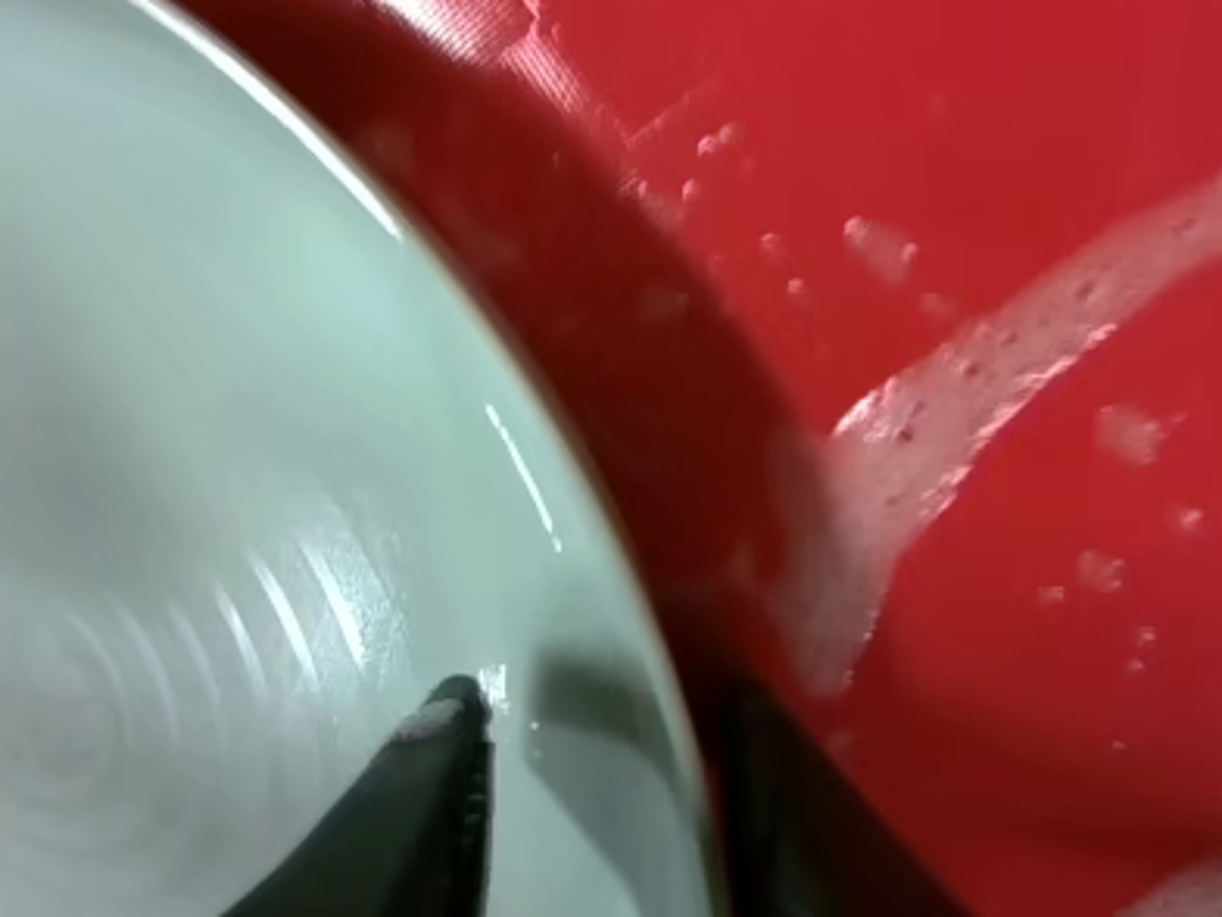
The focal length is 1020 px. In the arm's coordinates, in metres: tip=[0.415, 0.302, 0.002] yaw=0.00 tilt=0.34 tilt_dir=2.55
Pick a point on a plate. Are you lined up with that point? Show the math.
Plate: at (104, 481)
Where the gripper would land: (611, 708)
Offset right in the image ≈ -0.060 m
Offset up in the image ≈ 0.015 m
Image right, in the arm's axes = (cos(yaw), sin(yaw)) = (cos(0.00), sin(0.00)) = (1.000, 0.000)
Image up, in the arm's axes = (-sin(yaw), cos(yaw)) = (0.000, 1.000)
Move = offset right × image right + offset up × image up = -0.060 × (1.000, 0.000) + 0.015 × (0.000, 1.000) = (-0.060, 0.015) m
New position = tip + move = (0.415, 0.302) + (-0.060, 0.015) = (0.355, 0.317) m
Length of the move = √((-0.060)² + 0.015²) = 0.062 m
Lined up (within 0.02 m)? 0.062 ≥ 0.02, so no
